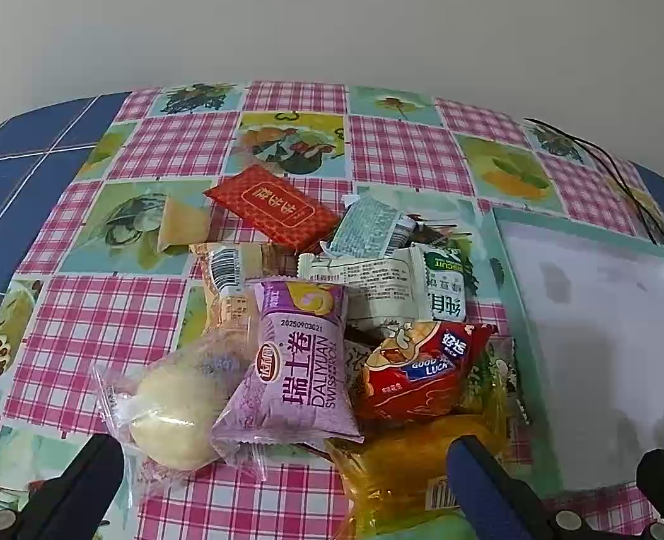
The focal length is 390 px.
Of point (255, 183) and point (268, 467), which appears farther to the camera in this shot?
point (255, 183)

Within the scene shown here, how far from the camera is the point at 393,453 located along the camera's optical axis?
0.167 metres

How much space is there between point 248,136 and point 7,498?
1.284 ft

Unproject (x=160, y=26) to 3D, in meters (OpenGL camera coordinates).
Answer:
(-0.217, 0.347, -0.421)

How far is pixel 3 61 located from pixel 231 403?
700 mm

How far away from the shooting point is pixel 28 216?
30.9 centimetres

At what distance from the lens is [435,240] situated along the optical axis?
1.061 ft

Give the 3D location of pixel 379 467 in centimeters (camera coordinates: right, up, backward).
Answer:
(2.4, -9.0, -16.2)

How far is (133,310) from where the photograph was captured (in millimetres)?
249

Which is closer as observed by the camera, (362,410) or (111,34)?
(362,410)

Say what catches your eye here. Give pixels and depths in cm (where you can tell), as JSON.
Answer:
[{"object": "clear-wrapped pale bun", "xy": [174, 409]}, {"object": "yellow-orange packet", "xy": [410, 469], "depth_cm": 16.3}, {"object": "flat red packet", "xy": [275, 207], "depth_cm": 31.3}, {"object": "purple Swiss roll packet", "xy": [294, 374], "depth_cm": 16.2}]

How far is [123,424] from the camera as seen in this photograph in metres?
0.163

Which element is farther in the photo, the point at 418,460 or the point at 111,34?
the point at 111,34

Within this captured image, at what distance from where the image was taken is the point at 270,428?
0.509 feet

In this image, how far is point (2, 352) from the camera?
0.213m

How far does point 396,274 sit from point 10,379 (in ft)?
0.937

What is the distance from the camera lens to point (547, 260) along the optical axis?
1.057ft

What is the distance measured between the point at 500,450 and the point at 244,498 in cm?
14.3
